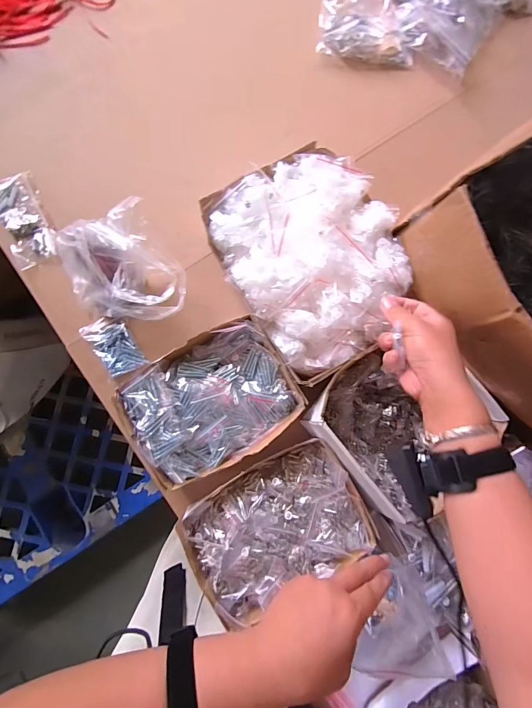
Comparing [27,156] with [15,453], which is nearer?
[27,156]

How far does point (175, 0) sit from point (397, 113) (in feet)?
1.45

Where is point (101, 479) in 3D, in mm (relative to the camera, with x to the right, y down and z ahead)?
(-490, 372, 1055)

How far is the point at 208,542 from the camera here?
0.46m

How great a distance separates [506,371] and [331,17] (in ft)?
2.11

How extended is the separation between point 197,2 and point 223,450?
770mm

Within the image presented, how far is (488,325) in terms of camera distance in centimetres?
39.9

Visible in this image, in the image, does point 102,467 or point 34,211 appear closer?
point 34,211

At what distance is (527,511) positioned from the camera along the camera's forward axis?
0.964 feet

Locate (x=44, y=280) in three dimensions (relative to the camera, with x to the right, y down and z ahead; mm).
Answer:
(-343, -114, 535)

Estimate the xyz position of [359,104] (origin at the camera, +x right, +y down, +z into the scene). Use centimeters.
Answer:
(16.0, -42.7, 59.8)

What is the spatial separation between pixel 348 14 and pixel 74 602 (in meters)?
1.87

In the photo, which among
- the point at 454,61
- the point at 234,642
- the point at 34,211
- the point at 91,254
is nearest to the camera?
the point at 234,642

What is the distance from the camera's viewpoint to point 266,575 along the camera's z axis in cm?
47.0

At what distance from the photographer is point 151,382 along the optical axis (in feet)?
1.55

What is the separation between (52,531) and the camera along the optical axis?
103.5 cm

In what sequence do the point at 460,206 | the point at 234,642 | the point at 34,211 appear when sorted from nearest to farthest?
1. the point at 234,642
2. the point at 460,206
3. the point at 34,211

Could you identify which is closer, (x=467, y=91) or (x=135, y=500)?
(x=467, y=91)

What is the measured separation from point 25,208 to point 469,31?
2.576 feet

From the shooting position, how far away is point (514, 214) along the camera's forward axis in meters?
0.48

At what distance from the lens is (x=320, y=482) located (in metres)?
0.50

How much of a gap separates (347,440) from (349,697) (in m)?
0.35

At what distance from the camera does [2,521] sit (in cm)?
101.8
